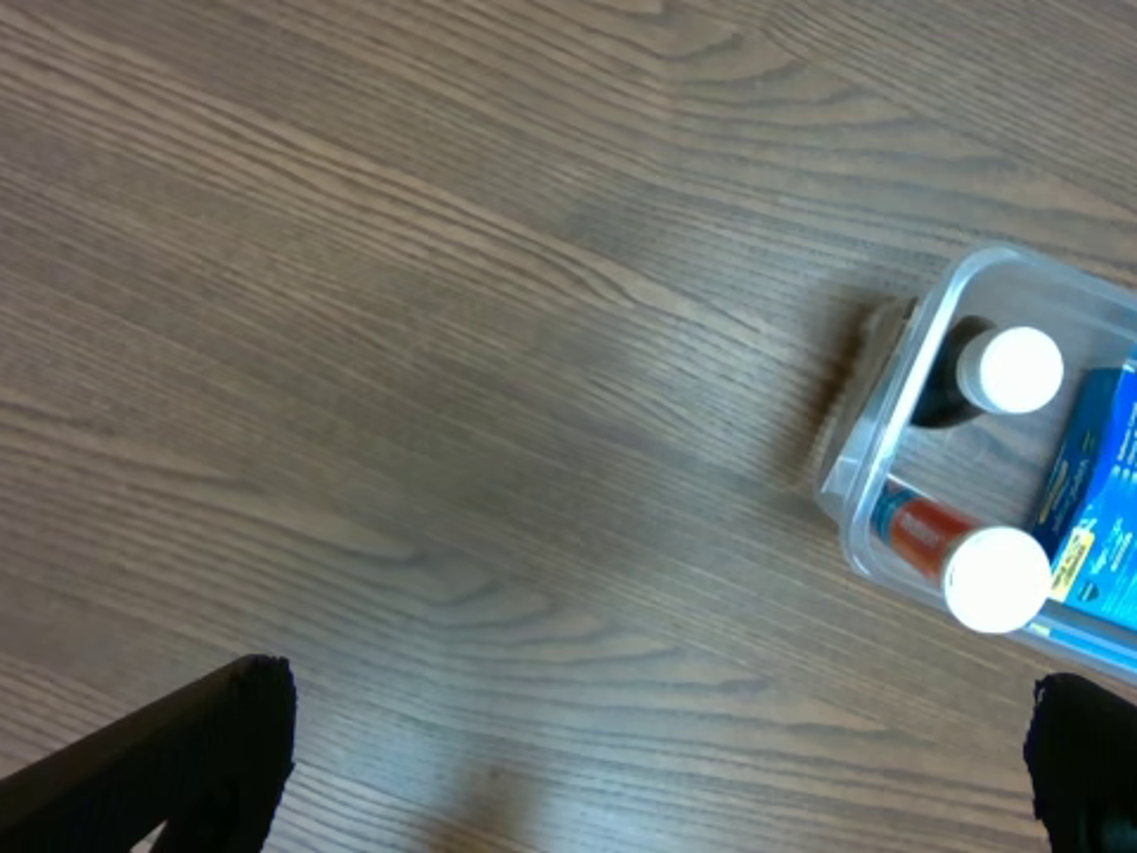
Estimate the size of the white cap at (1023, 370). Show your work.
Real size ≈ 3.4 cm
Edges: (958, 370), (1062, 370)
Apparent size = 1062 - 958 = 104 px
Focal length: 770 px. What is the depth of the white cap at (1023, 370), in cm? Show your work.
Depth = focal length * real size / apparent size = 770 * 3.4 / 104 = 25.2 cm
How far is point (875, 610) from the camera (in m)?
0.39
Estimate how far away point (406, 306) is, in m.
0.36
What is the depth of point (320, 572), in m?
0.36
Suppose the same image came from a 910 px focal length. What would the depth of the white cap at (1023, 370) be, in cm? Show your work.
Depth = focal length * real size / apparent size = 910 * 3.4 / 104 = 29.8 cm
